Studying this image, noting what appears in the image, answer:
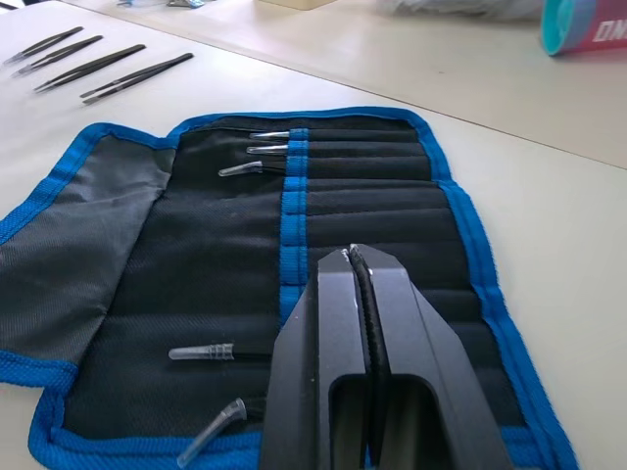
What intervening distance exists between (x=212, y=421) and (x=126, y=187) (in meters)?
0.143

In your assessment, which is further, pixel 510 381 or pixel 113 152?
pixel 113 152

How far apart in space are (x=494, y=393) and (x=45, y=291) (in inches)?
6.71

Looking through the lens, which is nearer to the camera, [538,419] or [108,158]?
[538,419]

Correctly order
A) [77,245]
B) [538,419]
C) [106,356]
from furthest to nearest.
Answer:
[77,245] → [106,356] → [538,419]

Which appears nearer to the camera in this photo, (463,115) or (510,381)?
(510,381)

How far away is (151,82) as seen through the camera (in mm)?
338

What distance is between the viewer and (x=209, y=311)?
0.152 meters

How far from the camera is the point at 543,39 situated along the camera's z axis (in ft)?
1.071

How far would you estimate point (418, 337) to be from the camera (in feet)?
0.210

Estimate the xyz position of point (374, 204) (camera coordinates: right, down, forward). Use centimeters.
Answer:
(3.0, -1.4, 18.5)

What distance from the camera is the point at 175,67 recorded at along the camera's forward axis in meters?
0.362

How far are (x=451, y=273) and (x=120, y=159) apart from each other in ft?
0.631

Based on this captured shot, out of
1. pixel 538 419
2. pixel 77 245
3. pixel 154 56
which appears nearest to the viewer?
pixel 538 419

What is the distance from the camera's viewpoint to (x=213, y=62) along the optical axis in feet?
1.191

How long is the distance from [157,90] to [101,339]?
24.5cm

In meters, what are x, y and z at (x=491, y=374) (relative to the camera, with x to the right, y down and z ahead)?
(0.059, 0.047, 0.126)

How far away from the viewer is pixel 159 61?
1.238 feet

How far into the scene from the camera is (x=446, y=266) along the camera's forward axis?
15.6cm

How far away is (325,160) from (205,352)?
126mm

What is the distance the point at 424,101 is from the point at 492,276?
6.49 inches

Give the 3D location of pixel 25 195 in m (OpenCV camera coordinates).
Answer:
(-0.173, -0.023, 0.232)

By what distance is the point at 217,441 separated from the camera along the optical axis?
0.120 meters
